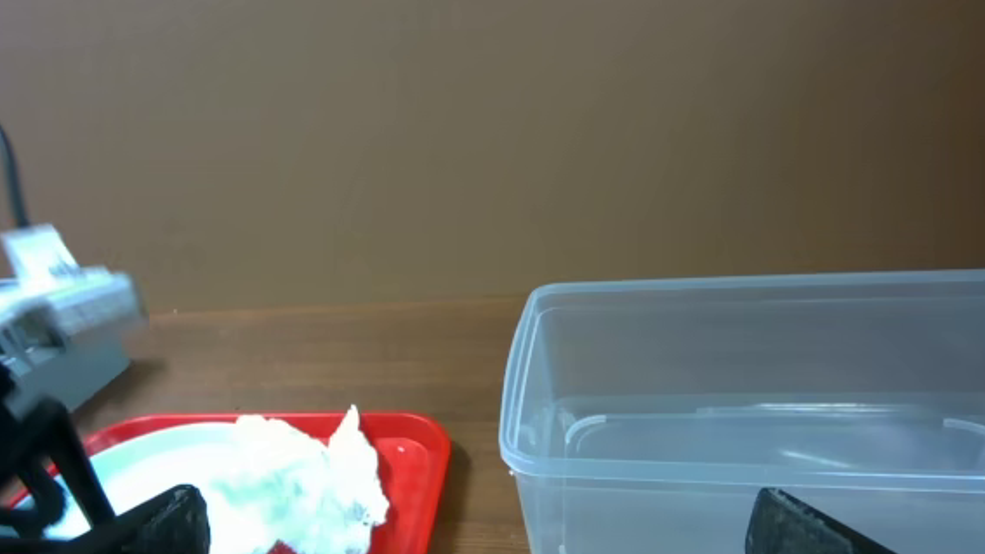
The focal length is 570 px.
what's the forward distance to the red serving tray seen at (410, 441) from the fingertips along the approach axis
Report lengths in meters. About 0.259 m.
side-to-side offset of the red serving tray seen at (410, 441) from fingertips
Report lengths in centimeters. Left 5.0 cm.
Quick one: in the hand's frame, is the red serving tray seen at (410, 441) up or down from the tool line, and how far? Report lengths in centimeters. Down 18.7 cm.
